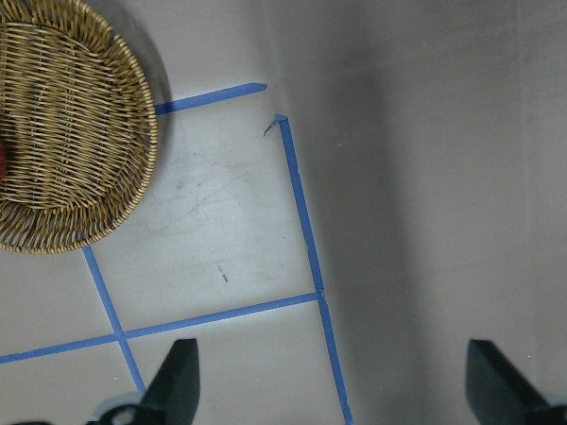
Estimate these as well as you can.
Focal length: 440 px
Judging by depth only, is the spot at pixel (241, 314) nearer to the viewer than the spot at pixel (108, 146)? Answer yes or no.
no
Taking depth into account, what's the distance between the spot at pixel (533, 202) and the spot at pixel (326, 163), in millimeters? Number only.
228
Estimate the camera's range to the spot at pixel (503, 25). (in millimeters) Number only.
409
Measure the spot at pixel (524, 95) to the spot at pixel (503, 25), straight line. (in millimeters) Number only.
72
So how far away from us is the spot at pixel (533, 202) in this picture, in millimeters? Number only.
468
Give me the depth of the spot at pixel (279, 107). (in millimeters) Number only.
434
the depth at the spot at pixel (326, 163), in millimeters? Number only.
454
